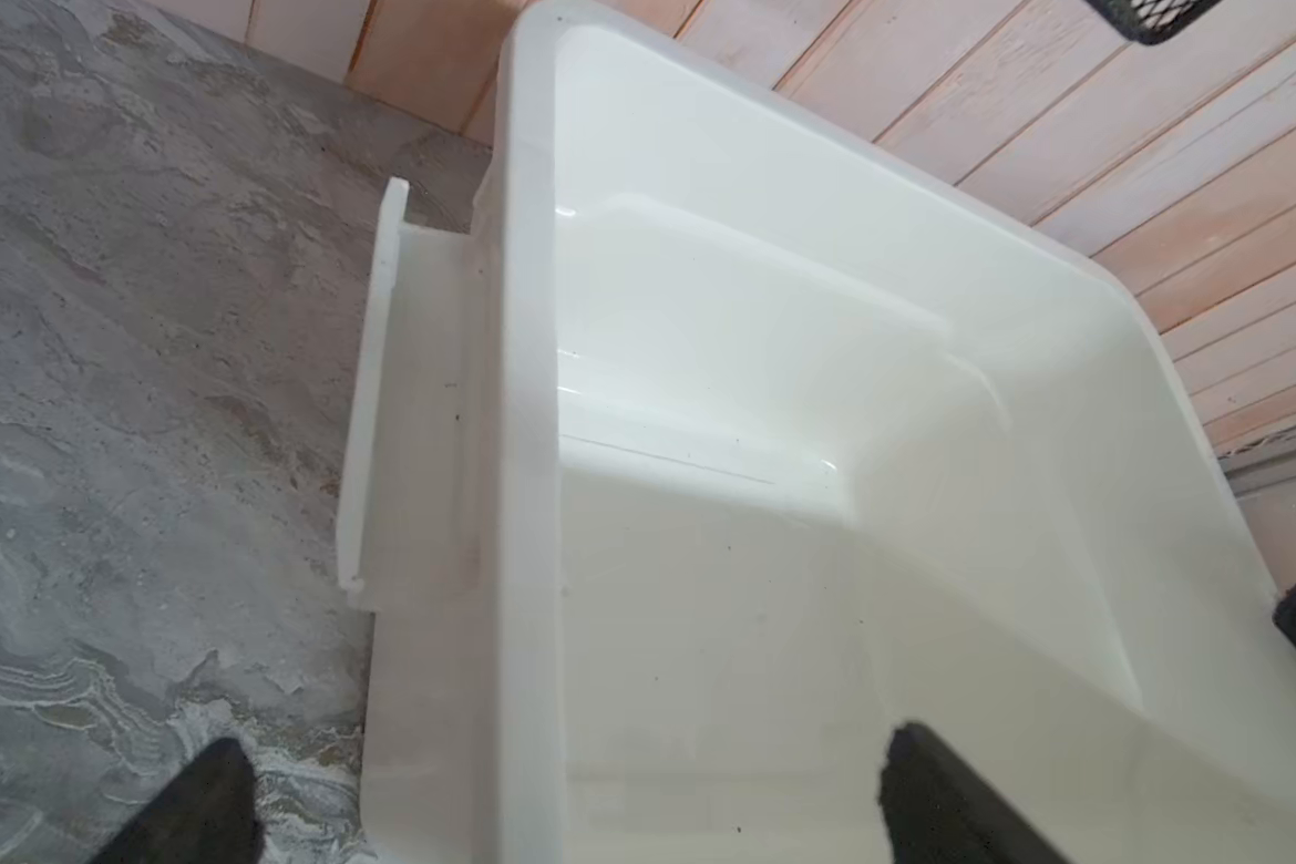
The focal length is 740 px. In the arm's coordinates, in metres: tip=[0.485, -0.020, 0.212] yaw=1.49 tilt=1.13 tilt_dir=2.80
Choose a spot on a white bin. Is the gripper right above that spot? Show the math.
White bin: at (784, 480)
Going straight down, the gripper lands at: (479, 796)
Error right in the image ~ 0.244 m
Error up in the image ~ 0.164 m
Image right, in the arm's axes = (cos(yaw), sin(yaw)) = (cos(1.49), sin(1.49)) = (0.081, 0.997)
Image up, in the arm's axes = (-sin(yaw), cos(yaw)) = (-0.997, 0.081)
Move = error right * image right + error up * image up = 0.244 * (0.081, 0.997) + 0.164 * (-0.997, 0.081) = (-0.144, 0.257) m
Target = tip + move = (0.485, -0.020) + (-0.144, 0.257) = (0.341, 0.237) m
Distance to move = sqrt((-0.144)**2 + 0.257**2) = 0.295 m
Lined up (within 0.02 m)? 0.295 >= 0.02, so no
